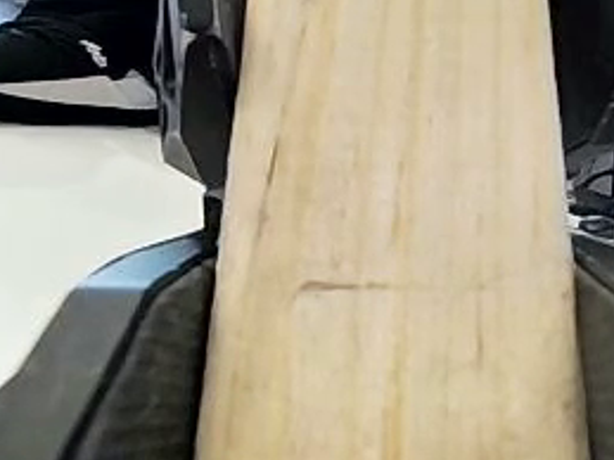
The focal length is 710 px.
If I'm looking through this camera, how far away is the spot at pixel (145, 354)? Round it. Don't use digits.
=> seven centimetres
distance camera the spot at pixel (276, 356)
Round it. Don't use digits.
=> eight centimetres
Let me know the depth of the spot at pixel (304, 103). Round it. Don't use digits.
=> nine centimetres
How far is the spot at pixel (219, 326) from where the picture was taken? Round it. Don't use digits.
=> eight centimetres
